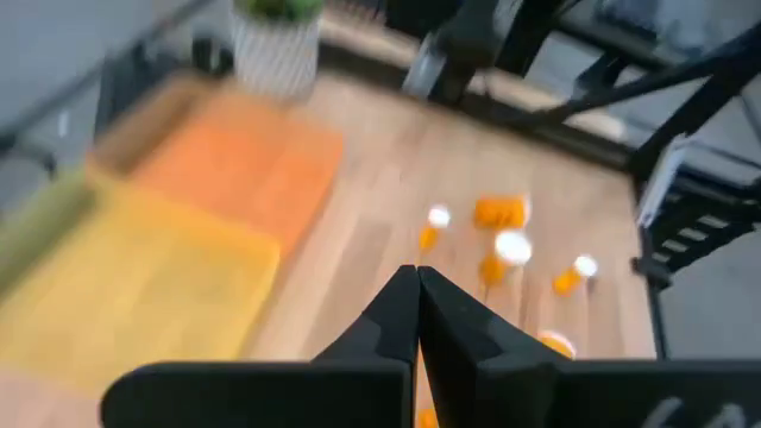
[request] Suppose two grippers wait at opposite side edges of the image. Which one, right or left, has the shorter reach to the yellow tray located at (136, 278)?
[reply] left
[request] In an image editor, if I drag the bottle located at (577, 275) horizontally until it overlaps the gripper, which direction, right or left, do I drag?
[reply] left
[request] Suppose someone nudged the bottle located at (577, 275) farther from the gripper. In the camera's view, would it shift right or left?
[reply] right
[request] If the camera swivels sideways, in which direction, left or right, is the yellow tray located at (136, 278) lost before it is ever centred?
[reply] right
